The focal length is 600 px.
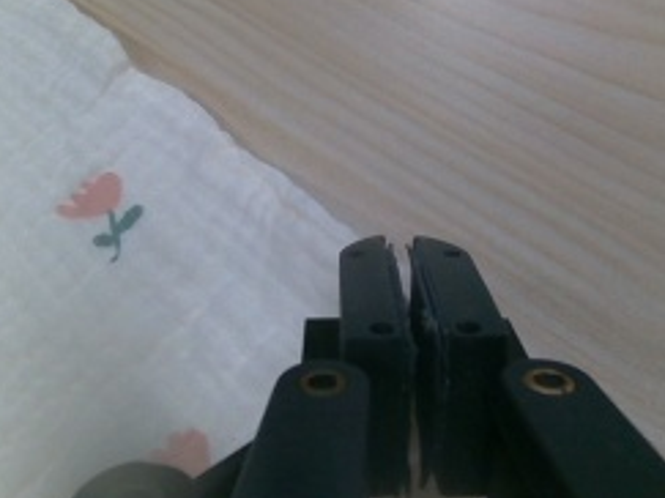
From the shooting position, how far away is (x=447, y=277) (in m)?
0.089

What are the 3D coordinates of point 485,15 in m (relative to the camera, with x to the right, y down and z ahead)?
(0.045, -0.069, 0.174)

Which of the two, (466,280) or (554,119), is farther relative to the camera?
(554,119)

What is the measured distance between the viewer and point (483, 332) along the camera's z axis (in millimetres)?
74

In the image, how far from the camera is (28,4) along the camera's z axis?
0.697ft

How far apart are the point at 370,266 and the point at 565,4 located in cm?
12.4

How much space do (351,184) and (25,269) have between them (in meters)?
0.083

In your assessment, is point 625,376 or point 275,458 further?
point 625,376

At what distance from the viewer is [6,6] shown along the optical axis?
214 mm

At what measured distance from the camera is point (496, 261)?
130mm

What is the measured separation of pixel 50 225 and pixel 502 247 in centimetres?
11.3

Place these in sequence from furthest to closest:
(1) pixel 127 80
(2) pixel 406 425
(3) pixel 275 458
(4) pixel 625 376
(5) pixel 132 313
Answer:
(1) pixel 127 80
(5) pixel 132 313
(4) pixel 625 376
(2) pixel 406 425
(3) pixel 275 458

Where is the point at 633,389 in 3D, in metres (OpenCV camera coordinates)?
(0.057, 0.027, 0.111)

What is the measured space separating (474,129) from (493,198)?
0.022m

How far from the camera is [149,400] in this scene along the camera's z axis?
0.125 meters

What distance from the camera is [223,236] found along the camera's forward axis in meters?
0.145

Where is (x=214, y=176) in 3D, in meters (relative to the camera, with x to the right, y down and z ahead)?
(-0.030, -0.019, 0.156)

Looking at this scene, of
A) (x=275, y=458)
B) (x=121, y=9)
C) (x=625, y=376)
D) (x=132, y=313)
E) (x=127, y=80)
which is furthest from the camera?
(x=121, y=9)

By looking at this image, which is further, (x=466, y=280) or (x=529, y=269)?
(x=529, y=269)

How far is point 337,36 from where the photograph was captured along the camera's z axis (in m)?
0.178

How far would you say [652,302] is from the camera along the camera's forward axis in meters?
0.120

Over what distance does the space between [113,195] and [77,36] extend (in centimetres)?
7.4

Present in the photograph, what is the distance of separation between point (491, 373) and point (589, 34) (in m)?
0.127
